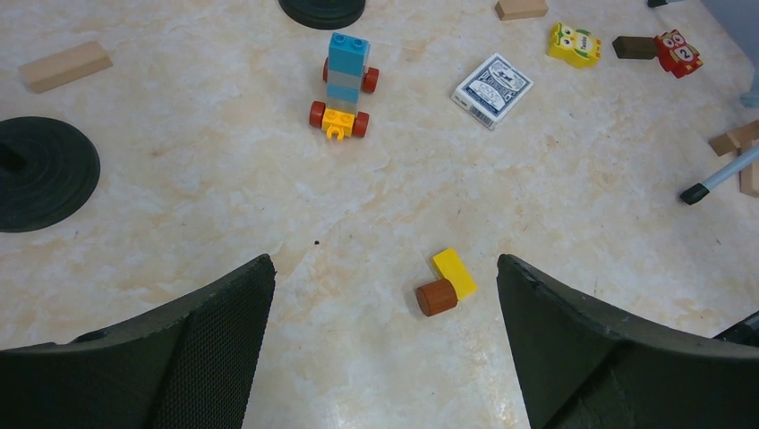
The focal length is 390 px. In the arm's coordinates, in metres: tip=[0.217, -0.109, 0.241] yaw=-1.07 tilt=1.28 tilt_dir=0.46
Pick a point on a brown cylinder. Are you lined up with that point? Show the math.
Brown cylinder: pixel (436, 298)
Spot straight below the gripper: (345, 331)
Error right in the image ≈ 0.081 m
Error up in the image ≈ 0.029 m
Image right, in the arm's axes = (cos(yaw), sin(yaw)) = (cos(-1.07), sin(-1.07)) = (0.480, -0.877)
Image up, in the arm's axes = (-sin(yaw), cos(yaw)) = (0.877, 0.480)
Move = error right · image right + error up · image up = 0.081 · (0.480, -0.877) + 0.029 · (0.877, 0.480) = (0.064, -0.057) m
Target = tip + move = (0.217, -0.109) + (0.064, -0.057) = (0.281, -0.166) m
Length of the move = √(0.064² + (-0.057)²) = 0.086 m
Lined up (within 0.02 m)? 0.086 ≥ 0.02, so no
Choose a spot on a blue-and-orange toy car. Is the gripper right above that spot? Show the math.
Blue-and-orange toy car: pixel (336, 116)
Spot straight below the gripper: (345, 331)
Error right in the image ≈ -0.023 m
Error up in the image ≈ 0.213 m
Image right, in the arm's axes = (cos(yaw), sin(yaw)) = (cos(-1.07), sin(-1.07)) = (0.480, -0.877)
Image up, in the arm's axes = (-sin(yaw), cos(yaw)) = (0.877, 0.480)
Move = error right · image right + error up · image up = -0.023 · (0.480, -0.877) + 0.213 · (0.877, 0.480) = (0.176, 0.122) m
Target = tip + move = (0.217, -0.109) + (0.176, 0.122) = (0.393, 0.013) m
Length of the move = √(0.176² + 0.122²) = 0.214 m
Lined up (within 0.02 m)? 0.214 ≥ 0.02, so no
